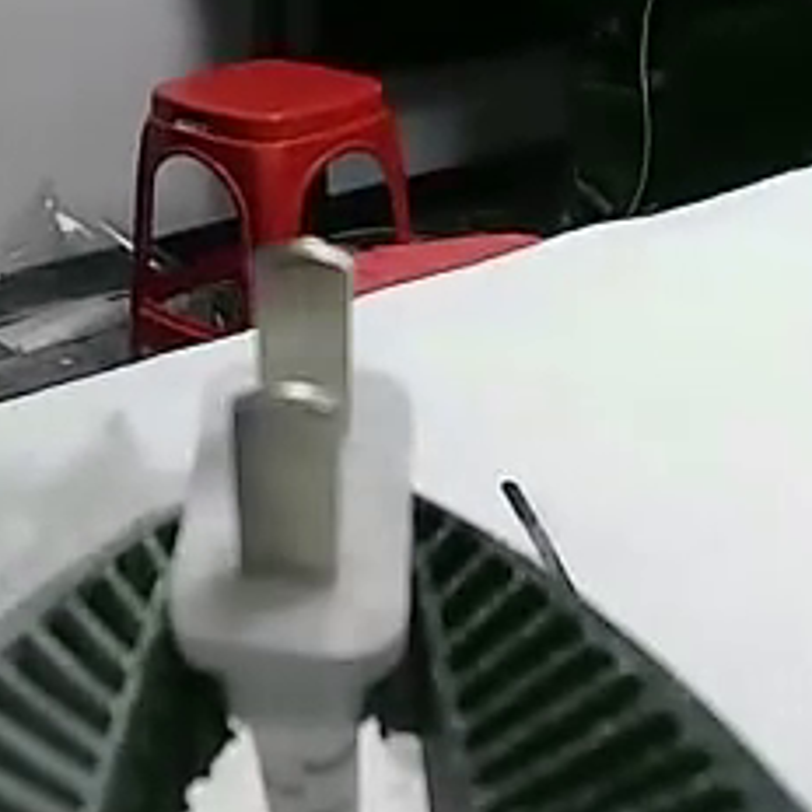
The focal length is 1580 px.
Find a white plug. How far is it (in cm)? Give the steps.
Location: (288, 593)
Opposite edges: (181, 541), (412, 560)
Size in pixels = √((412 - 181)² + (560 - 541)²) = 232 px
Real size ≈ 1.6 cm
Distance = focal length × real size / size in pixels = 1580 × 1.6 / 232 = 10.9 cm
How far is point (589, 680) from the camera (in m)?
0.099
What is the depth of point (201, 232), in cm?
238.7
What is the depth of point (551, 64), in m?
2.573
